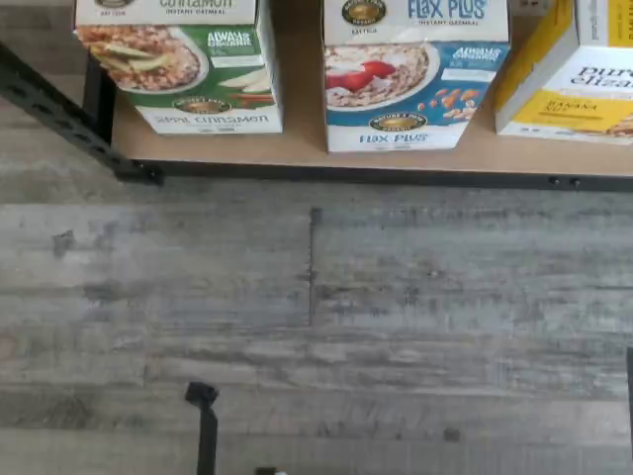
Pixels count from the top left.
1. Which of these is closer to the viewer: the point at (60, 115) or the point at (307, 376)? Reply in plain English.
The closer one is the point at (60, 115).
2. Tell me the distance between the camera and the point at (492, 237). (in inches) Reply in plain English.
Close to 26.2 inches.
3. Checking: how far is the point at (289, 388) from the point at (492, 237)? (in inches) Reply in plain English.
About 11.0 inches, straight-line.
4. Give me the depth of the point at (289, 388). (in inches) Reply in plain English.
Its depth is about 25.7 inches.
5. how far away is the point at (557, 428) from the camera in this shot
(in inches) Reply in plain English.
The point at (557, 428) sits about 25.2 inches away.
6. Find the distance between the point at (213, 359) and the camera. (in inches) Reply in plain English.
Depth: 25.9 inches.
